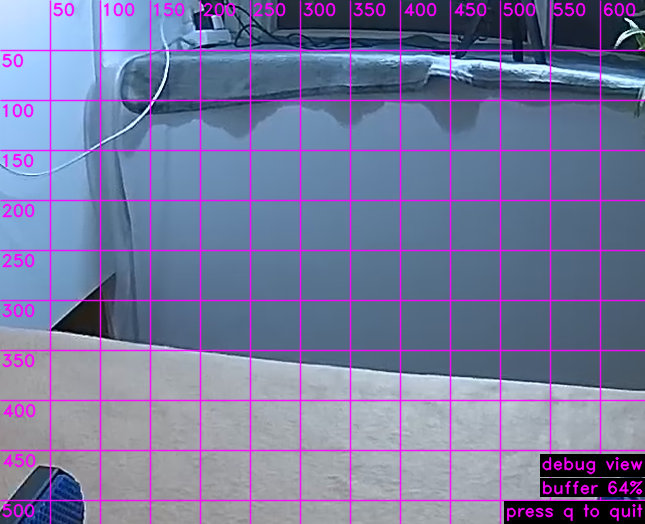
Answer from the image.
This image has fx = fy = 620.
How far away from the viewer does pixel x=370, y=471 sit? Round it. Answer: Estimated at 35 centimetres.
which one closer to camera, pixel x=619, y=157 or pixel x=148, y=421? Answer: Pixel x=148, y=421, by the look of it.
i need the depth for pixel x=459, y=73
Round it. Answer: Estimated at 74 centimetres.
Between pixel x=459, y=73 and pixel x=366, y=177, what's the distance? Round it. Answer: Estimated: 18 centimetres.
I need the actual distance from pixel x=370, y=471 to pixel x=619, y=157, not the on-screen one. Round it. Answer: Somewhere around 59 centimetres.
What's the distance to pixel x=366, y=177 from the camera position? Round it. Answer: About 81 centimetres.
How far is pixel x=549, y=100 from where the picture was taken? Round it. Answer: It's about 74 centimetres away.
